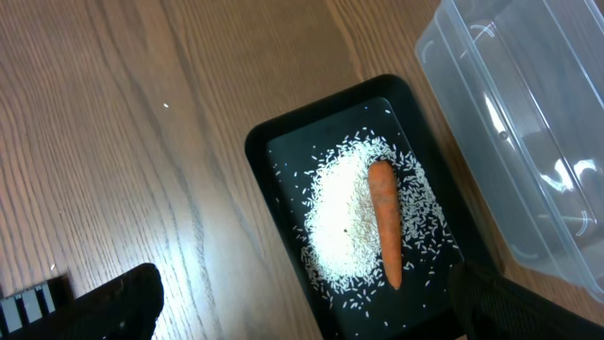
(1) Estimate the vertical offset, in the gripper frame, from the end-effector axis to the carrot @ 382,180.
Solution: The TCP, moving up or down in the gripper's frame to center on the carrot @ 382,180, needs to go 8.1 cm down.
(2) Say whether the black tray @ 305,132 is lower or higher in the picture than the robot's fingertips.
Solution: In the picture, the black tray @ 305,132 appears higher than the robot's fingertips.
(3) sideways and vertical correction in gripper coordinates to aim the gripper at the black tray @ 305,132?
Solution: Move the gripper 0.1 cm right and 4.4 cm down.
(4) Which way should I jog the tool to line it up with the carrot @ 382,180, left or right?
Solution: From what I can see, right.
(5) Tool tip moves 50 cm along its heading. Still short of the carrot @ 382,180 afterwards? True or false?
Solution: false
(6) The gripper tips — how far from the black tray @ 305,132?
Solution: roughly 27.0 cm
